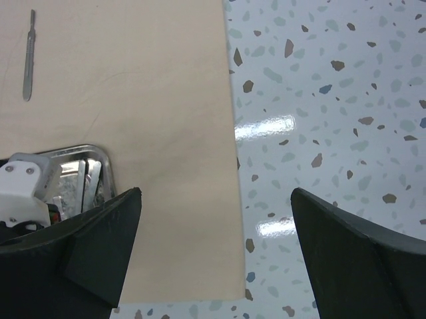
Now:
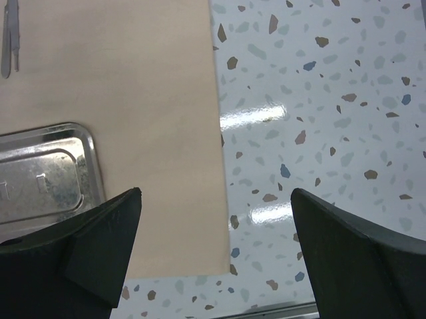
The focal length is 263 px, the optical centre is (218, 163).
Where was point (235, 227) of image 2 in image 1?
[250, 251]
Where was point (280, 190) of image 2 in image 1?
hidden
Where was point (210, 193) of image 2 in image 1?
[225, 216]
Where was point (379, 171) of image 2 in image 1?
[397, 194]
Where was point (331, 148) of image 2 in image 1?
[348, 171]
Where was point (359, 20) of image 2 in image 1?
[374, 44]
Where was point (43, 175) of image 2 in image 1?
[59, 196]
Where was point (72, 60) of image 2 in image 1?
[90, 83]
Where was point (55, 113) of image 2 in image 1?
[73, 135]
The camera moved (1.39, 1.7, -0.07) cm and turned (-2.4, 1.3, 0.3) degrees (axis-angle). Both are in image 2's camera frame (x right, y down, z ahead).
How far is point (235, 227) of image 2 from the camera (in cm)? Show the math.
Match in image 1: (250, 251)
Lens distortion: small
With the camera's turn undone = (250, 251) rotated by (2.4, -1.3, -0.3) degrees = (244, 239)
Disparity in y = 239 - 227 = 12 px
Pixels from centre = 239 - 163 = 76 px
Depth = (focal length * move down - pixels from centre * move ahead) / disparity = (263 * 1.7 - 76 * (-0.07)) / 12 = (447.1 - (-5.32)) / 12 = 452.42 / 12 = 37.7 cm
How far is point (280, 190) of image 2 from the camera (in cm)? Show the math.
Match in image 1: hidden, so can't triangulate
Depth ≈ 37.9 cm
